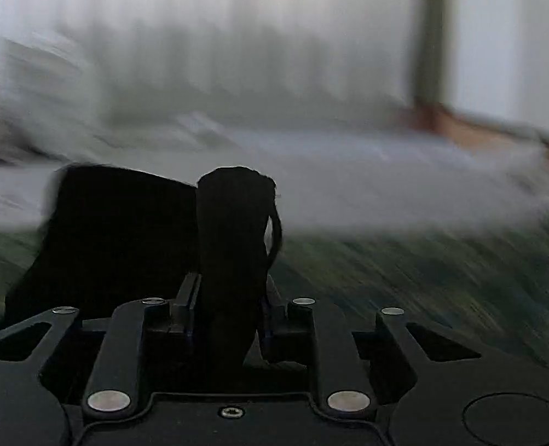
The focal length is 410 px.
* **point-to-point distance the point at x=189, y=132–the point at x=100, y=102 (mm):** 306
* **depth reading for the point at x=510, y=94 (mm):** 1253
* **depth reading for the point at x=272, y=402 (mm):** 65
